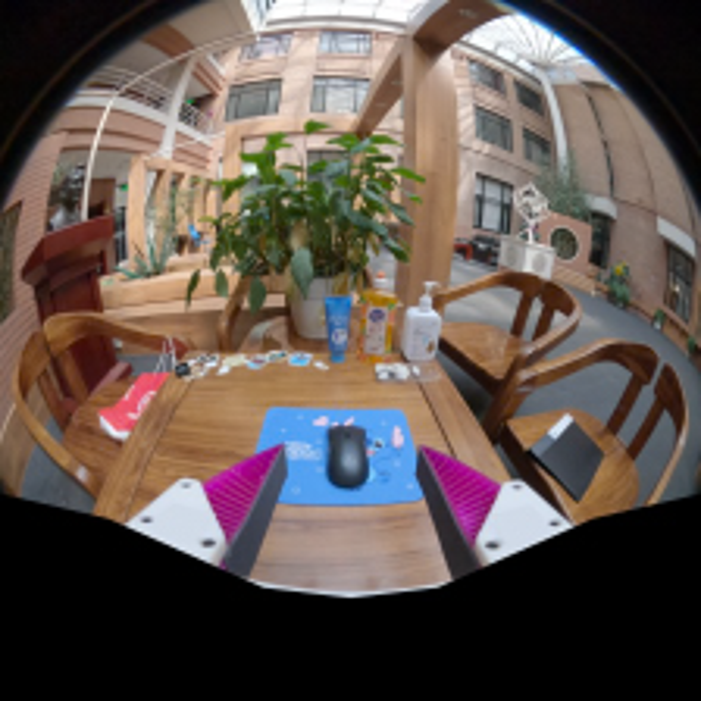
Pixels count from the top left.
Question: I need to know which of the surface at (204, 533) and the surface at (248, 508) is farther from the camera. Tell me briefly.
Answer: Probably the surface at (248, 508).

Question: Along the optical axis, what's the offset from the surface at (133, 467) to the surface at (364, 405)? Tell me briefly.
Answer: Depth difference is 21.2 centimeters.

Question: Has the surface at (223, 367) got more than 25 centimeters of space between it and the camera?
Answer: Yep

